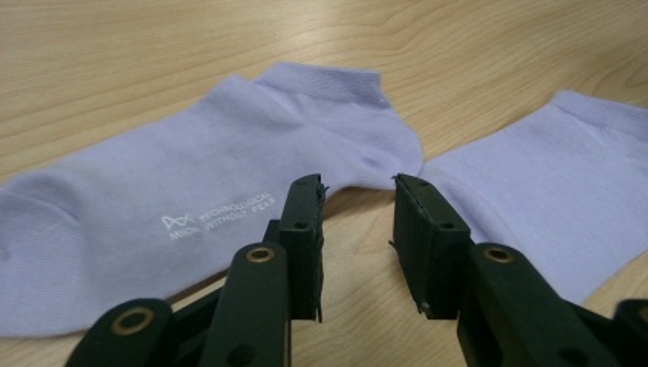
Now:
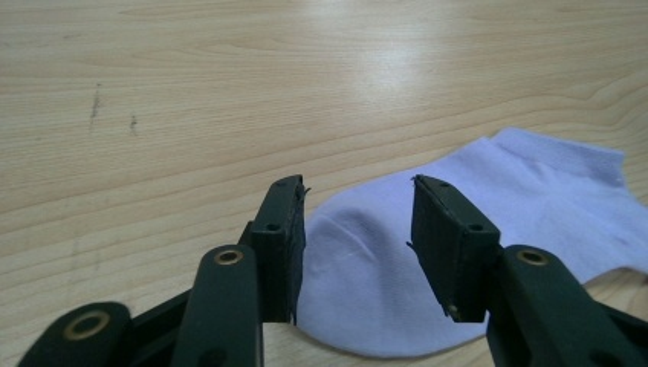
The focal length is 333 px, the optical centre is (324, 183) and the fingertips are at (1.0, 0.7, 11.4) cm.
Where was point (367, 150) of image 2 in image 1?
[111, 108]
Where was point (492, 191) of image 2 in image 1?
[243, 131]
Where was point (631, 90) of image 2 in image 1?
[426, 13]
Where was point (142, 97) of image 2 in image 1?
out of view
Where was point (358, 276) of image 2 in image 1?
[61, 248]
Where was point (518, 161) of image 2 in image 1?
[279, 95]
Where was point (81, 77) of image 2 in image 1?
out of view
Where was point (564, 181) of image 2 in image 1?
[326, 109]
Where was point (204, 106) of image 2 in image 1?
out of view
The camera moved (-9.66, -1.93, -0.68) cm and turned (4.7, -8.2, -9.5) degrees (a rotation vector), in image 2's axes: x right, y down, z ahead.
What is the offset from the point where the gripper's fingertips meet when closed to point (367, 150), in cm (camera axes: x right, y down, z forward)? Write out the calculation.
Same point in image 1: (111, 108)
Lens distortion: small
Without the rotation = (111, 108) rotated by (-4.7, 8.2, 9.5) degrees = (187, 113)
Disparity in x = 187 − 367 = -180 px
Pixels from centre = 187 − 324 = -137 px
Depth = (focal length × move right − pixels from centre × move ahead) / disparity = (333 × (-9.66) − (-137) × (-0.68)) / (-180) = (-3216.78 − 93.16) / (-180) = -3309.94 / (-180) = 18.4 cm
Right of the camera = (x − centre x) × depth / focal length = (367 − 324) × 18.4 / 333 = 2.4 cm
Down from the camera = (y − centre y) × depth / focal length = (150 − 183) × 18.4 / 333 = -1.8 cm
Offset = (right, down, depth) − fingertips = (2.4, -1.8, 18.4) − (1.0, 0.7, 11.4) = (1.4, -2.5, 7.0) cm
Between the fingers? no
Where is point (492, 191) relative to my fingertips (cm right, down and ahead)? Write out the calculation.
Same point in image 1: (243, 131)
Lens distortion: small
Without the rotation = (243, 131) rotated by (-4.7, 8.2, 9.5) degrees = (300, 151)
Disparity in x = 300 − 492 = -192 px
Pixels from centre = 300 − 324 = -24 px
Depth = (focal length × move right − pixels from centre × move ahead) / disparity = (333 × (-9.66) − (-24) × (-0.68)) / (-192) = (-3216.78 − 16.32) / (-192) = -3233.1 / (-192) = 16.8 cm
Right of the camera = (x − centre x) × depth / focal length = (492 − 324) × 16.8 / 333 = 8.5 cm
Down from the camera = (y − centre y) × depth / focal length = (191 − 183) × 16.8 / 333 = 0.4 cm
Offset = (right, down, depth) − fingertips = (8.5, 0.4, 16.8) − (1.0, 0.7, 11.4) = (7.5, -0.3, 5.4) cm
Between the fingers? no
